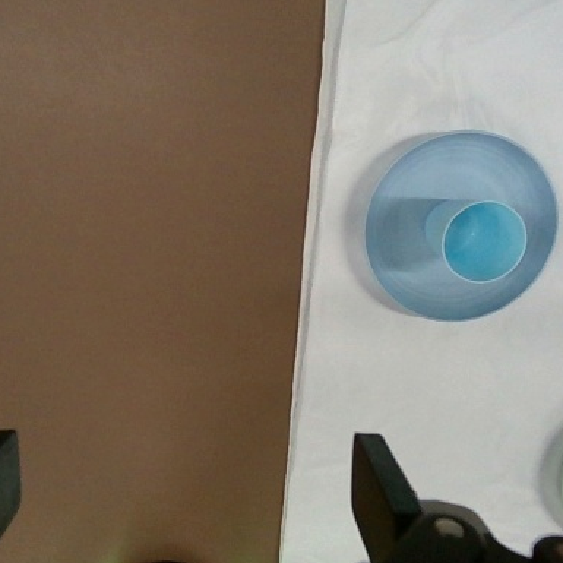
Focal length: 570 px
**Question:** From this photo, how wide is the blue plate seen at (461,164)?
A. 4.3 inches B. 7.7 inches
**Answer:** B.

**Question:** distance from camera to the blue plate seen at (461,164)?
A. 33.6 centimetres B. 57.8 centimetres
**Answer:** B.

